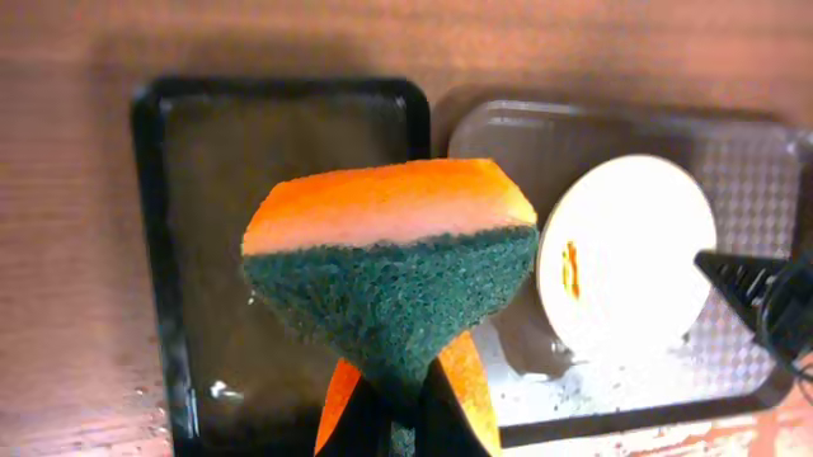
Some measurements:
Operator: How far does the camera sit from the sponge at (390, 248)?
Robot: 66 millimetres
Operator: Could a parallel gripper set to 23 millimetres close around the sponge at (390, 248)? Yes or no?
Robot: no
